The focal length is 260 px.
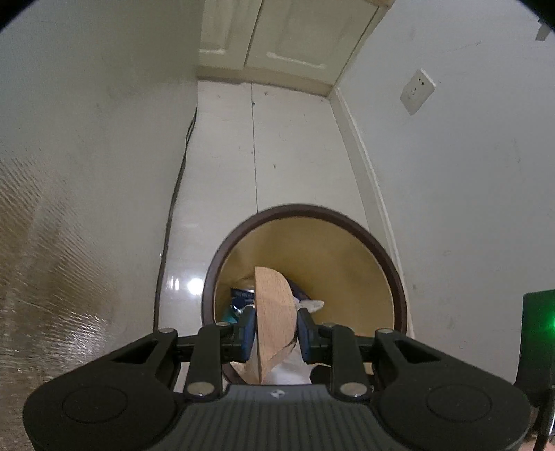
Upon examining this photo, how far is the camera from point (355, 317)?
38.6 cm

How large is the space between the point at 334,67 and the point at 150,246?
2.834ft

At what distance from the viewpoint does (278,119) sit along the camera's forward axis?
0.77 m

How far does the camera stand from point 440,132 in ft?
1.42

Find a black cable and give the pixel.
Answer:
[176,193]

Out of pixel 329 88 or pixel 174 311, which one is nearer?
pixel 174 311

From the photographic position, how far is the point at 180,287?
0.50 metres

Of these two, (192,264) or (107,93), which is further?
(192,264)

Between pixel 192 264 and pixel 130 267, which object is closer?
pixel 130 267

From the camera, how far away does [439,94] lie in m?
0.41

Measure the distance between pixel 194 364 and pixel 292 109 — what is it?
910 millimetres

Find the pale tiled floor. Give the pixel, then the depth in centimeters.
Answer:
(291, 145), 73.0 centimeters

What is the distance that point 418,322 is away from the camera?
50.5 centimetres

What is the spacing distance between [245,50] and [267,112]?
0.24 metres

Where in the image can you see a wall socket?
(417, 90)

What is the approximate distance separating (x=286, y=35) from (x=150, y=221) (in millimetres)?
739

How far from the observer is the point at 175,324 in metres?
0.47

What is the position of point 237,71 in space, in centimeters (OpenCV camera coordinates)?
(-13.9, -64.0, 74.8)

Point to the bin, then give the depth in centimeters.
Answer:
(389, 264), 31.8 centimeters

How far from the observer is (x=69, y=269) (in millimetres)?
154

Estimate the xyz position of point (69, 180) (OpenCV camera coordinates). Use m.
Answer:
(-0.153, -0.053, 0.139)
